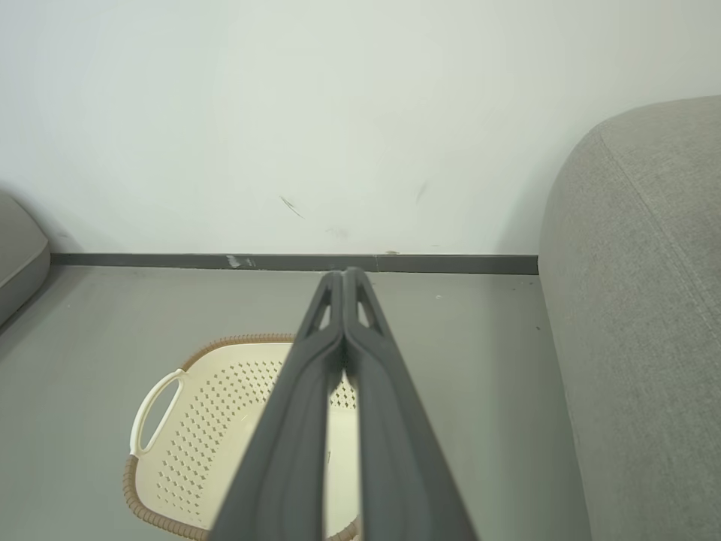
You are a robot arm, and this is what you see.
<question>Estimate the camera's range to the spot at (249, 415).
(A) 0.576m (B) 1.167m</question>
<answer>(A) 0.576m</answer>
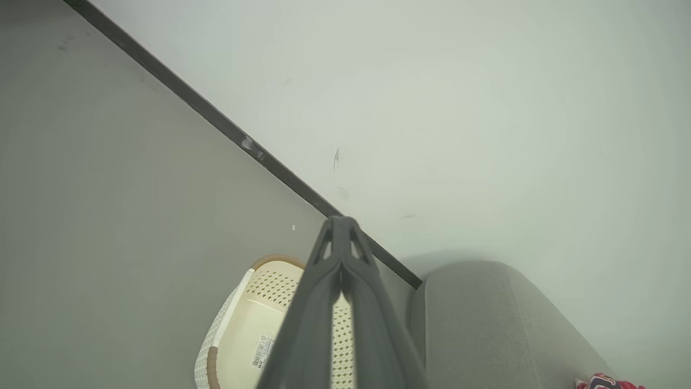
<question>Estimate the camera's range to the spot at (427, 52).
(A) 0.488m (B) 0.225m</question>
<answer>(A) 0.488m</answer>
